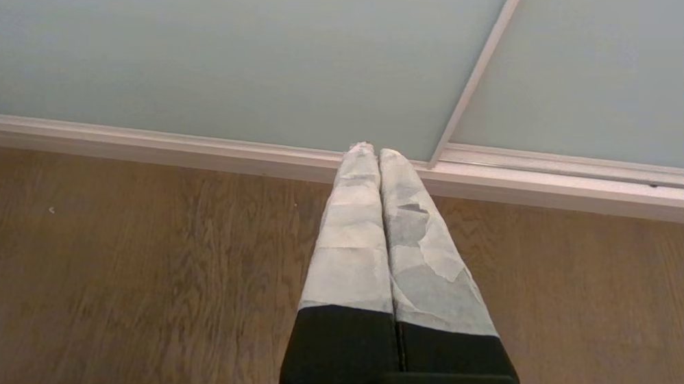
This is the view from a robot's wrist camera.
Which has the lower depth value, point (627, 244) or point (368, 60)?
point (368, 60)
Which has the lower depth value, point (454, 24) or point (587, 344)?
point (454, 24)
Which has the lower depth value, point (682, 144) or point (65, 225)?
point (682, 144)
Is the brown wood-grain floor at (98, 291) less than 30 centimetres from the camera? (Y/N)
N
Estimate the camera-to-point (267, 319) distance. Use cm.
67.4 centimetres
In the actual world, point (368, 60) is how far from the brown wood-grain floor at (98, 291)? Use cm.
53.3 centimetres
